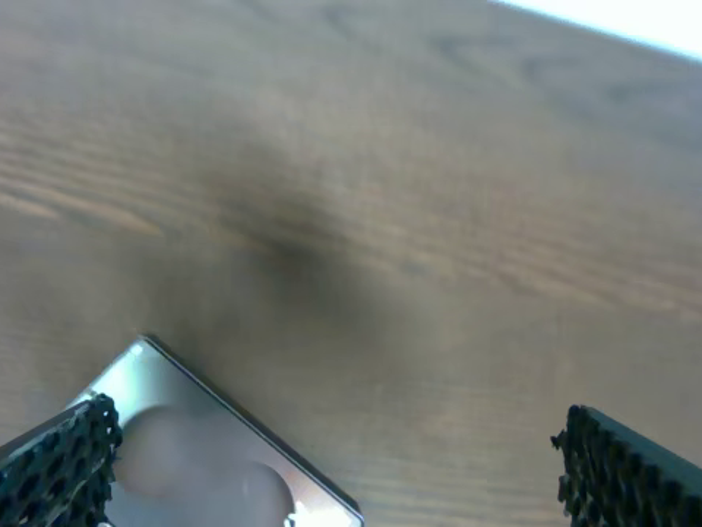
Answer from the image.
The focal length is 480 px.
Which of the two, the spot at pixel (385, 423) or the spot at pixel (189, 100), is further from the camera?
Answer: spot at pixel (189, 100)
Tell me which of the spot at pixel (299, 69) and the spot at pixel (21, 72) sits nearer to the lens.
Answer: spot at pixel (21, 72)
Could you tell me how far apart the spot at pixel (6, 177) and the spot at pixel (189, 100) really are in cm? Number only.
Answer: 13.0
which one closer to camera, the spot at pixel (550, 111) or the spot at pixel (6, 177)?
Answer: spot at pixel (6, 177)
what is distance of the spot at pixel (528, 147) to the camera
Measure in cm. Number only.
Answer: 42.9
